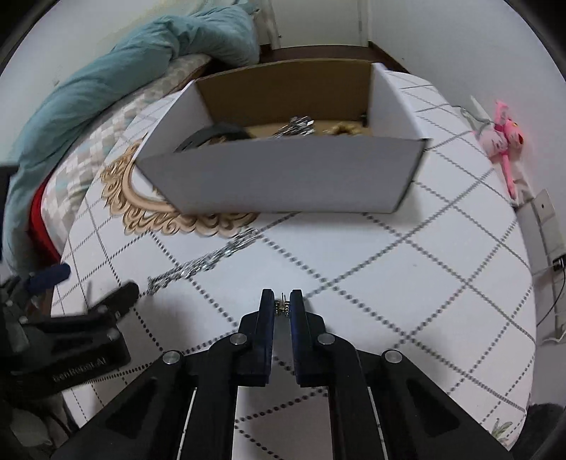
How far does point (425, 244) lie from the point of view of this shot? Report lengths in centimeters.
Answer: 13.3cm.
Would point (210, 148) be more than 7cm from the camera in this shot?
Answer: Yes.
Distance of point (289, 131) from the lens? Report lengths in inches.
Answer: 7.6in.
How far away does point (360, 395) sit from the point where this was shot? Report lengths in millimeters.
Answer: 46mm.
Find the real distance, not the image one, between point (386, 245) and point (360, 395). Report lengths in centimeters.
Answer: 11.1cm.
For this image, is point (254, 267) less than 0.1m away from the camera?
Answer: No.
